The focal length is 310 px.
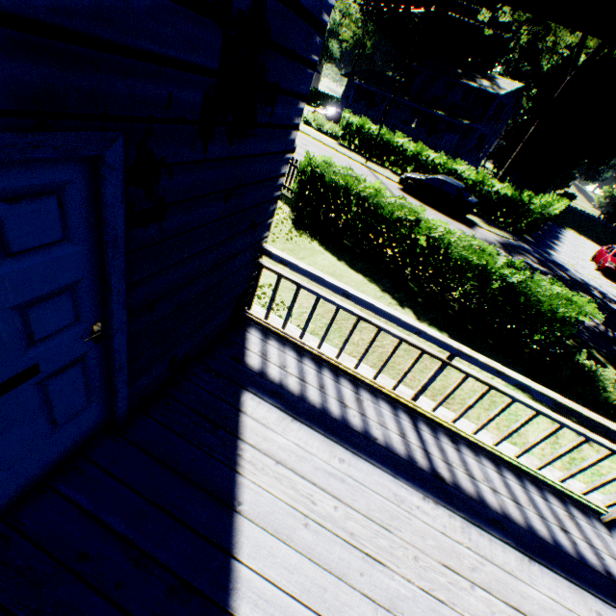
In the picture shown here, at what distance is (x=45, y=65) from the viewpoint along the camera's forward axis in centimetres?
100

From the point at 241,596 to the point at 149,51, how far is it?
3053 mm

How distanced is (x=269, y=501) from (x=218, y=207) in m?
2.37

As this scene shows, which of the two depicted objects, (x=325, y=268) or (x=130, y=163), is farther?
(x=325, y=268)

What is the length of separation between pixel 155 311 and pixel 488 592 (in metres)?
3.47

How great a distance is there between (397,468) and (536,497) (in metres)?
1.71

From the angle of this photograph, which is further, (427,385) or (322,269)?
(322,269)

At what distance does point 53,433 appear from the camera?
2023mm

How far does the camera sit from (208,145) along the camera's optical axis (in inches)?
74.5

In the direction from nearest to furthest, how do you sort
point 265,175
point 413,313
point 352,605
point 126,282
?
point 126,282 → point 352,605 → point 265,175 → point 413,313

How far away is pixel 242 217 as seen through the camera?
2742mm

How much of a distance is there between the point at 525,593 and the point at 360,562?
1509 millimetres

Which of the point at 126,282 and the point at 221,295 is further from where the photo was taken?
the point at 221,295

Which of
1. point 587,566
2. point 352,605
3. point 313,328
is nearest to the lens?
point 352,605

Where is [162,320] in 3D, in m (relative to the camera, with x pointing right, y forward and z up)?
(-1.13, 2.38, -0.10)

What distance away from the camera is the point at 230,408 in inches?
119

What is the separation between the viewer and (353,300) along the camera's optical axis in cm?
339

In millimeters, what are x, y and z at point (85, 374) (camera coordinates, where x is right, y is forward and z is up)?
(-1475, 2039, -443)

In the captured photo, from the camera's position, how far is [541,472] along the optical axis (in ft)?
11.6

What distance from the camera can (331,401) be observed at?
350cm

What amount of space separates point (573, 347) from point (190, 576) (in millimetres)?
11105

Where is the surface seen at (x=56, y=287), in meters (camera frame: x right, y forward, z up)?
(-1.24, 1.52, 0.10)

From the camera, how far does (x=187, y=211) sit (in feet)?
6.61
